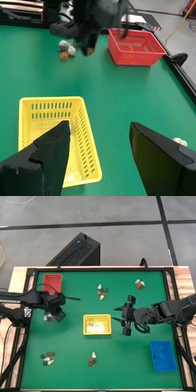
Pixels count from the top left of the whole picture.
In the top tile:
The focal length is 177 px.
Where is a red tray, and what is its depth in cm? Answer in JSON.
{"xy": [134, 46], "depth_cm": 61.2}
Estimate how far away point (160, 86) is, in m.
0.503
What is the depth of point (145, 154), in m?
0.082
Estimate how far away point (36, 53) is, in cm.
48.4
